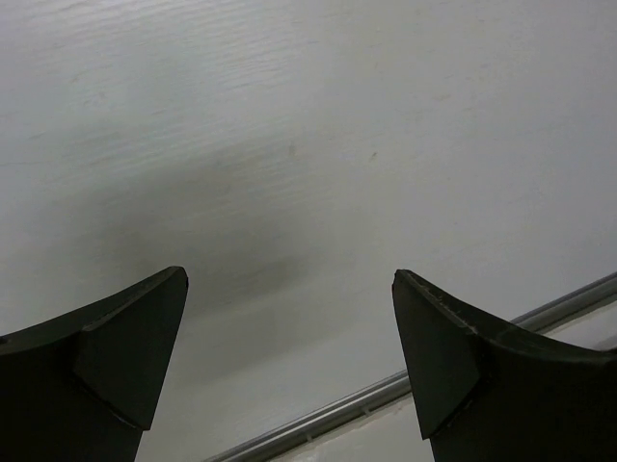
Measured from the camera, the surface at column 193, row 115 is 7 inches away.
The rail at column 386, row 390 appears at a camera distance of 12 inches.
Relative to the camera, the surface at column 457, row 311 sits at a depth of 4 inches.
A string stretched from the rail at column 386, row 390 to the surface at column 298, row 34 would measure 11 inches.
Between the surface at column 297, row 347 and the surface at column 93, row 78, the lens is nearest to the surface at column 93, row 78.
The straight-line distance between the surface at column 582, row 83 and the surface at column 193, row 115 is 11 inches.
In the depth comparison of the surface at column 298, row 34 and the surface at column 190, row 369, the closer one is the surface at column 298, row 34.
